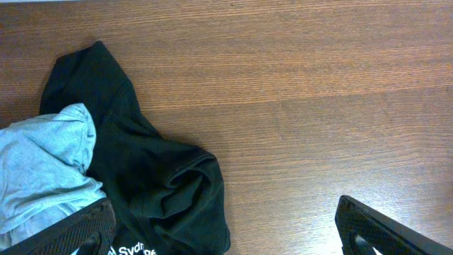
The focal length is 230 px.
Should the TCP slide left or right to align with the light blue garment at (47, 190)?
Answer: Left
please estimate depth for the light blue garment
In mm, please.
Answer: 236 millimetres
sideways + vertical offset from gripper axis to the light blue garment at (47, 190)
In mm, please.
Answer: Left by 186 millimetres / down by 90 millimetres
